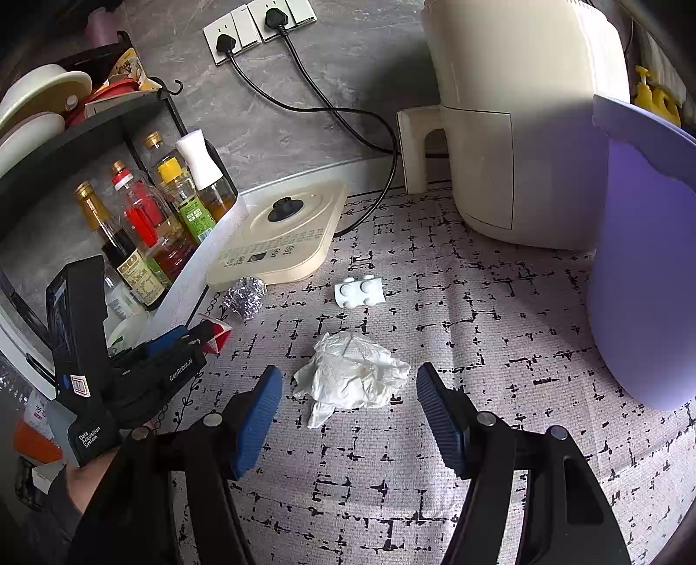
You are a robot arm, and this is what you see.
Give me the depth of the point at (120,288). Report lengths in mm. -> 328 mm
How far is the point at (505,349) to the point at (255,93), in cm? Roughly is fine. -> 48 cm
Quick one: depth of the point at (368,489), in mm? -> 131 mm
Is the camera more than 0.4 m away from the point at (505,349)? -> No
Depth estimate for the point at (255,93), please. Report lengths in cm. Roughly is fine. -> 32 cm
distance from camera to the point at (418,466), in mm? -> 132 mm
